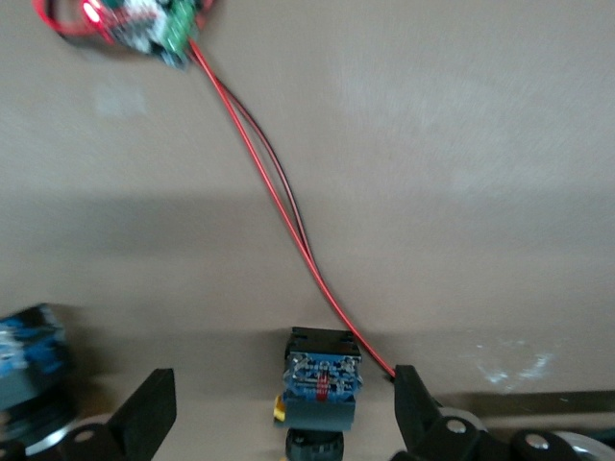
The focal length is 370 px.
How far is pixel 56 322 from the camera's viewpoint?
7.64 inches

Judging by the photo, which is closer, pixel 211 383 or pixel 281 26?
pixel 281 26

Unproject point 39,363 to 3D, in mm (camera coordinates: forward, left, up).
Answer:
(177, 130, -62)

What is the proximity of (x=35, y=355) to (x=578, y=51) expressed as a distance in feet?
0.975

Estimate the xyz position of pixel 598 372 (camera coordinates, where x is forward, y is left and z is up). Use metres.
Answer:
(0.199, -0.155, -0.074)

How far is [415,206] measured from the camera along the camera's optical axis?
0.611 ft

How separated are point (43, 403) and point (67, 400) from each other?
0.040 ft

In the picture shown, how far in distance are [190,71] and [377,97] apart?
0.090 m

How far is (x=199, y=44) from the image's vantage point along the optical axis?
6.84 inches

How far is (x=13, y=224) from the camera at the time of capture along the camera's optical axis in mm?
185

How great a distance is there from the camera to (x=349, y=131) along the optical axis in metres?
0.181

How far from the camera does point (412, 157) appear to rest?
18.3 cm

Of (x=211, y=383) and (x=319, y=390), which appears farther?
(x=211, y=383)

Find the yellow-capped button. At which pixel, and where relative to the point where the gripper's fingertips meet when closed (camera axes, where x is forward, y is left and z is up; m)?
(280, 408), offset (0.016, 0.004, -0.022)

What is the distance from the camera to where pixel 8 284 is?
0.190 metres

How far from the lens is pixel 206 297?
19.2 centimetres

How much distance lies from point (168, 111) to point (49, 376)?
0.141 meters
